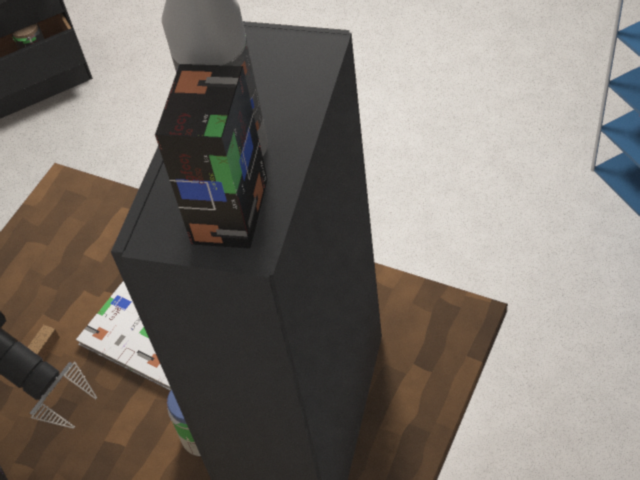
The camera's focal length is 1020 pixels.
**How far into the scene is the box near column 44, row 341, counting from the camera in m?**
1.78

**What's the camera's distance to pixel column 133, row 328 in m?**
1.79

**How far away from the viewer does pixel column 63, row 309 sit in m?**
1.85

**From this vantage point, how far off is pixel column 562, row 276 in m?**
2.66

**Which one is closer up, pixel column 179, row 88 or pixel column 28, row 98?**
pixel column 179, row 88

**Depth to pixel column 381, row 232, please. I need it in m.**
2.81

